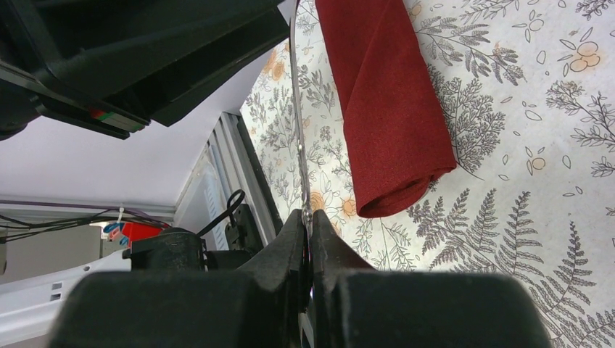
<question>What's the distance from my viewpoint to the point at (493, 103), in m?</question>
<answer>0.222 m</answer>
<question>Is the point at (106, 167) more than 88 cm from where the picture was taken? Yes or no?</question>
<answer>no</answer>
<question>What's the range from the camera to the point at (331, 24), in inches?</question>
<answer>13.0 in</answer>
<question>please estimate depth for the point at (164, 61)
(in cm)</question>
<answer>11.3 cm</answer>
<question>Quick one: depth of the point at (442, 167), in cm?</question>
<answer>22.2 cm</answer>
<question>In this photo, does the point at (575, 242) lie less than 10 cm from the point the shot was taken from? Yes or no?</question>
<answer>no</answer>
